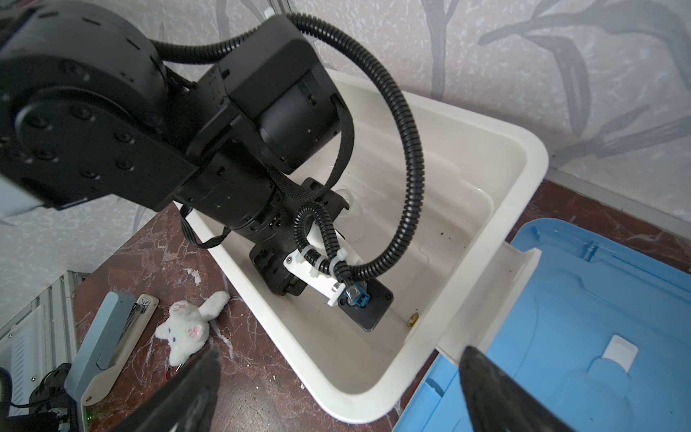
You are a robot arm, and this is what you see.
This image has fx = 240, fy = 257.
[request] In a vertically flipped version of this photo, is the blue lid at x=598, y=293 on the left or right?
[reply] right
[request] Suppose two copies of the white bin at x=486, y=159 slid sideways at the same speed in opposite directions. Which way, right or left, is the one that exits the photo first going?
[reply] right
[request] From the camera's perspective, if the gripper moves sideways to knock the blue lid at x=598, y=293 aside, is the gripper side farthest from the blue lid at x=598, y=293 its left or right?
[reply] left
